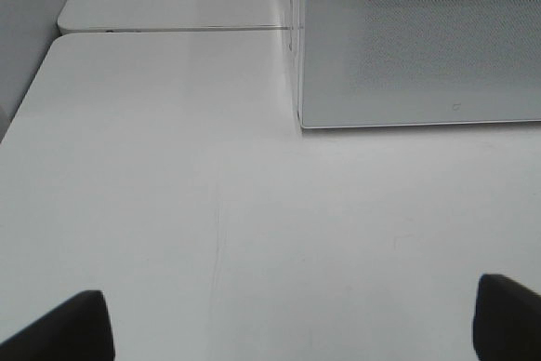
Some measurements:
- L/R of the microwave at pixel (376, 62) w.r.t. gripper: Right.
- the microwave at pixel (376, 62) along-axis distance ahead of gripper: 39 centimeters.
